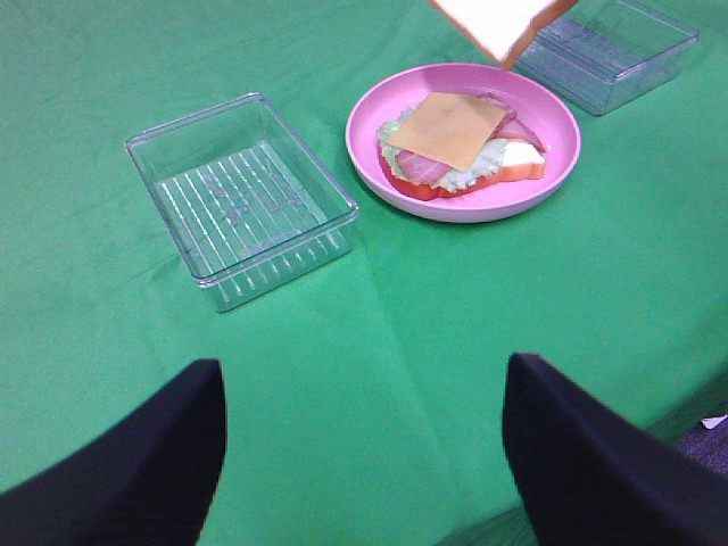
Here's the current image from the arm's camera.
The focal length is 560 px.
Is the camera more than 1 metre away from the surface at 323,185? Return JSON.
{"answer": false}
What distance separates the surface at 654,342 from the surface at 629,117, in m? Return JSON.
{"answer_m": 0.263}
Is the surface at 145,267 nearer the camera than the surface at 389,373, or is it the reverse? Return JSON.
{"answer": "surface at 389,373"}
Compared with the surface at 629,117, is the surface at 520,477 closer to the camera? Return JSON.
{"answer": true}
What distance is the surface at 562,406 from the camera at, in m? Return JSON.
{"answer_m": 0.093}
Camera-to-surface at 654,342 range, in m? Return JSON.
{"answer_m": 0.400}
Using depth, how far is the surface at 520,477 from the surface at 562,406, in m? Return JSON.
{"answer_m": 0.026}
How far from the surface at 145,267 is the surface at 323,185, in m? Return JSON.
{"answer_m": 0.162}
